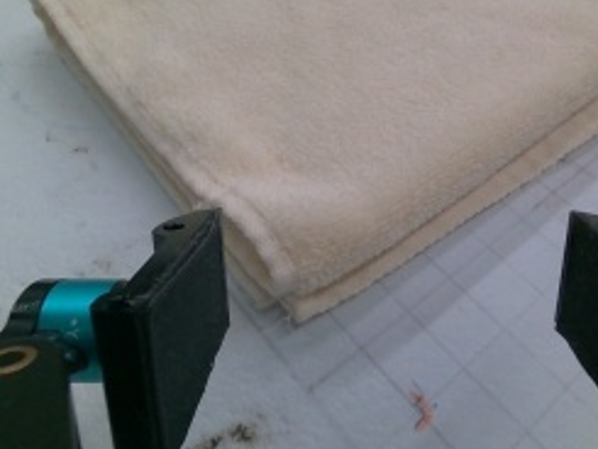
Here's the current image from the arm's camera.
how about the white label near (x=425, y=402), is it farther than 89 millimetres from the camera This photo doesn't show any white label.
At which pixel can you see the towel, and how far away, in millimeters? (x=411, y=98), 189 millimetres
